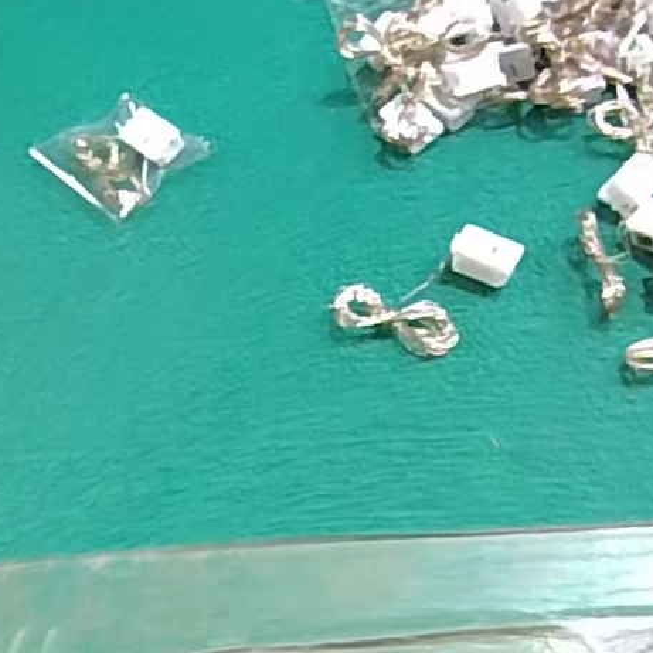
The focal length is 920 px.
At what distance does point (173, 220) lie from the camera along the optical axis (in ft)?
1.44

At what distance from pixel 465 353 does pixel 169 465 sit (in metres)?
0.13

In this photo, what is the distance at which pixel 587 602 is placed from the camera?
30.9cm

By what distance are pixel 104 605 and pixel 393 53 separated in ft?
0.90

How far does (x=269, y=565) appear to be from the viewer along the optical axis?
1.101ft

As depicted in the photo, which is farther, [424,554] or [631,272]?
[631,272]

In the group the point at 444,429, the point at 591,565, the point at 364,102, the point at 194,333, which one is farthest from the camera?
the point at 364,102

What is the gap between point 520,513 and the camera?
332mm

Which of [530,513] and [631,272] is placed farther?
[631,272]

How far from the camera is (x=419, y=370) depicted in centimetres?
37.0

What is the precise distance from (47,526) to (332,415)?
0.380 ft

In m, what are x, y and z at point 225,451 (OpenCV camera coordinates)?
(-0.039, 0.049, 0.366)

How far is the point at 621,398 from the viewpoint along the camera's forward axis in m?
0.35

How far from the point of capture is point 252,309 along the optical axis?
0.40 m

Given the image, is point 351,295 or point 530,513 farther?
point 351,295

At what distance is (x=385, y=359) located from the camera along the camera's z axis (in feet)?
1.23

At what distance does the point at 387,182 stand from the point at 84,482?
0.19m

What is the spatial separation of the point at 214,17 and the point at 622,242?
0.893 feet

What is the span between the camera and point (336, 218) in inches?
16.75

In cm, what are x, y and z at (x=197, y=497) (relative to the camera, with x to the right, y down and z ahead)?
(-4.9, 6.6, 35.8)

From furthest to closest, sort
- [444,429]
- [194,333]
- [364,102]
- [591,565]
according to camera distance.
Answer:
[364,102] > [194,333] > [444,429] > [591,565]

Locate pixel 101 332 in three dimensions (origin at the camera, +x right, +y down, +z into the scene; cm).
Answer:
(-9.7, 0.2, 40.5)

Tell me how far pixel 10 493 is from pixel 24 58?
26.4 centimetres
